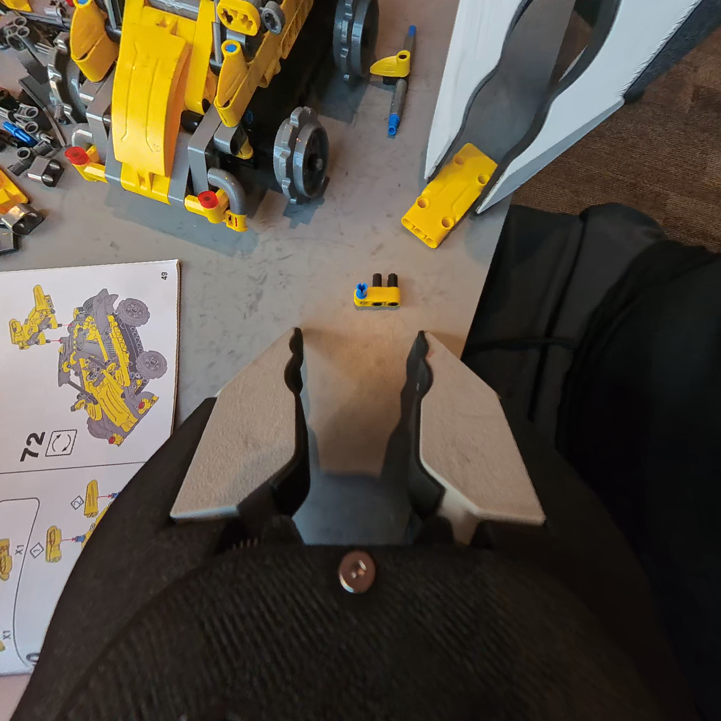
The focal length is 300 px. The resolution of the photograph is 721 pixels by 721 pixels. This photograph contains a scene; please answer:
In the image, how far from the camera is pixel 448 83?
0.129 metres

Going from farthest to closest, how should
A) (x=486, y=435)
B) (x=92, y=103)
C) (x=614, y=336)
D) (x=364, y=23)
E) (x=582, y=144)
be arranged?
1. (x=582, y=144)
2. (x=614, y=336)
3. (x=364, y=23)
4. (x=92, y=103)
5. (x=486, y=435)

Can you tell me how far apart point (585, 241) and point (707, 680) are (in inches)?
11.50

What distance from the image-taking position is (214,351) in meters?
0.153

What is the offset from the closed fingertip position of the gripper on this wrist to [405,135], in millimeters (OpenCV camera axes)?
(27, -115, 23)

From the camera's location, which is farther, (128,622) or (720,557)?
(720,557)

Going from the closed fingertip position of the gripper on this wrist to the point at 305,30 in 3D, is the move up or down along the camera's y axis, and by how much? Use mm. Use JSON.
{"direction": "up", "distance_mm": 159}

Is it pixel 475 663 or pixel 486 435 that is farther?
pixel 486 435

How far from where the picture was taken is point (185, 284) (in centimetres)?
15.9

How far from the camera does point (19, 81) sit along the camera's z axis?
161mm

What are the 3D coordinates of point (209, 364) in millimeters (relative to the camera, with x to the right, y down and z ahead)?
(-76, 2, 151)

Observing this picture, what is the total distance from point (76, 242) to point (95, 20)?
3.75 inches

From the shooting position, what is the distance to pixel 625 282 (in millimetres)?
242

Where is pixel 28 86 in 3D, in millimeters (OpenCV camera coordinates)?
(-180, -148, 164)

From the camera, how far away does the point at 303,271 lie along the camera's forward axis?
0.161 metres

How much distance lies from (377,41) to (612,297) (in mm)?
246

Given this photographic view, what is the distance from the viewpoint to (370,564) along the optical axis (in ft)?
0.168

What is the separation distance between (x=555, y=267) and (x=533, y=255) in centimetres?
2.2

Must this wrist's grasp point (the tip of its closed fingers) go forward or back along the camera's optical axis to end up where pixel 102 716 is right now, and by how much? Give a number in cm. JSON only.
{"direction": "back", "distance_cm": 11.5}

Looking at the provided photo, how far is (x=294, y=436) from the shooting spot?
79 millimetres

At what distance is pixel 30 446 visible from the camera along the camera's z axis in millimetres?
138

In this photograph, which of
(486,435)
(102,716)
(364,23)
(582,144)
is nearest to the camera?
(102,716)

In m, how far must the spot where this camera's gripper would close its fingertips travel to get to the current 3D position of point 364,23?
0.157

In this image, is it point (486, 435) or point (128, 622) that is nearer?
point (128, 622)

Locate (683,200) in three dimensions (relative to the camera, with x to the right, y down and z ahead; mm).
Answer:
(997, -493, 933)

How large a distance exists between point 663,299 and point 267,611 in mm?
281

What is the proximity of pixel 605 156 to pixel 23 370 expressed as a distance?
4.590 ft
